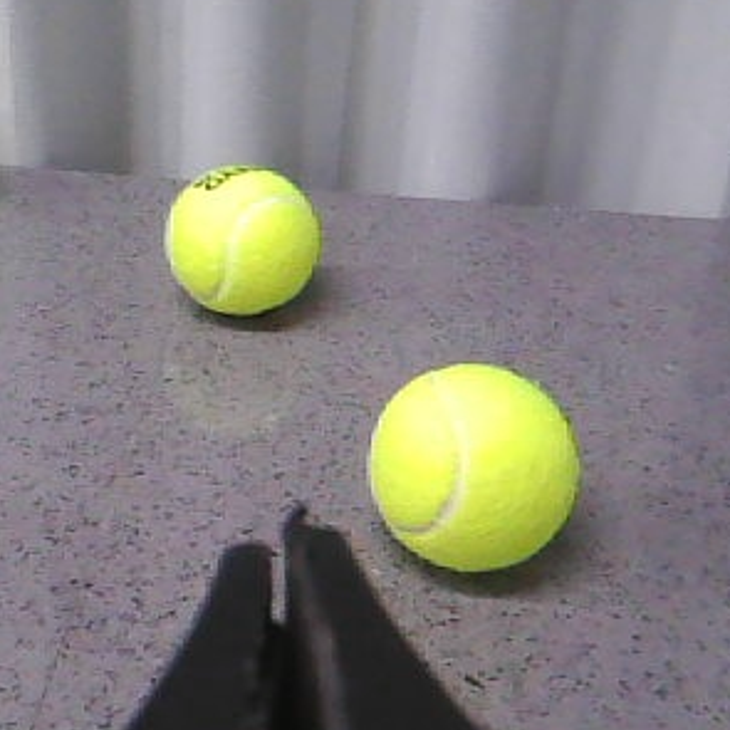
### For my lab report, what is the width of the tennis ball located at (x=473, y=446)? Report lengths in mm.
It measures about 65 millimeters.

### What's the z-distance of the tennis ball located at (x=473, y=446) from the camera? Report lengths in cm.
Somewhere near 36.9 centimeters.

